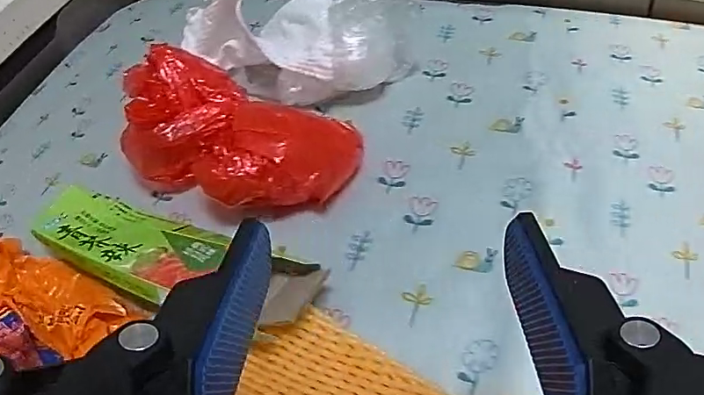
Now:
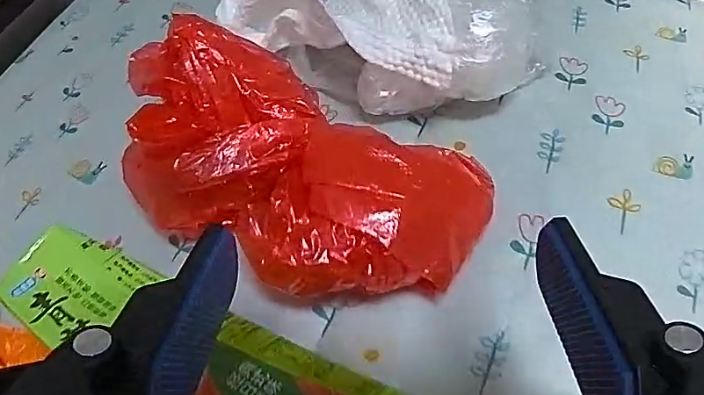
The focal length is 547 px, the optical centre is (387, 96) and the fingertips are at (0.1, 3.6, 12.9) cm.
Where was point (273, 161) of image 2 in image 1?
[216, 126]
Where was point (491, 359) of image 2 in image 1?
[360, 248]
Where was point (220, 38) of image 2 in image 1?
[182, 55]
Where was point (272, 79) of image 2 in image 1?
[217, 80]
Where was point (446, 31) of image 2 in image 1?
[327, 42]
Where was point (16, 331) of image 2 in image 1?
[44, 260]
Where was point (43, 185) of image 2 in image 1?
[61, 171]
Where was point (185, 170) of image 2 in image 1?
[160, 134]
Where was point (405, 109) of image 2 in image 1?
[310, 100]
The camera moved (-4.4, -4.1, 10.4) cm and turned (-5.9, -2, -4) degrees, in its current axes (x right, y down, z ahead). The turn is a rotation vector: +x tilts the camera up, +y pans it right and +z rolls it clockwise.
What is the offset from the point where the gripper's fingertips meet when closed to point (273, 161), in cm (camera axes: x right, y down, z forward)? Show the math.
Same point in image 1: (216, 126)
Lens distortion: small
Corrected for the turn = (216, 126) rotated by (5.9, 2, 4) degrees = (237, 58)
Disparity in y = 58 - 161 = -103 px
Pixels from centre = 58 - 96 = -38 px
Depth = (focal length * move down - pixels from centre * move ahead) / disparity = (547 * (-4.1) - (-38) * 10.4) / (-103) = (-2242.7 - (-395.2)) / (-103) = -1847.5 / (-103) = 17.9 cm
Right of the camera = (x - centre x) * depth / focal length = (273 - 387) * 17.9 / 547 = -3.7 cm
Down from the camera = (y - centre y) * depth / focal length = (161 - 96) * 17.9 / 547 = 2.1 cm
Offset = (right, down, depth) - fingertips = (-3.7, 2.1, 17.9) - (0.1, 3.6, 12.9) = (-3.8, -1.5, 5.0) cm
Between the fingers? no
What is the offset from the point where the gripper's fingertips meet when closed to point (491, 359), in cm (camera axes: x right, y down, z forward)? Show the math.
Same point in image 1: (360, 248)
Lens distortion: too large to triangulate
Depth by eye ~ 16.6 cm
Right of the camera ~ 3.5 cm
Down from the camera ~ 8.8 cm
Offset = (right, down, depth) - fingertips = (3.5, 8.8, 16.6) - (0.1, 3.6, 12.9) = (3.4, 5.2, 3.7) cm
Between the fingers? no
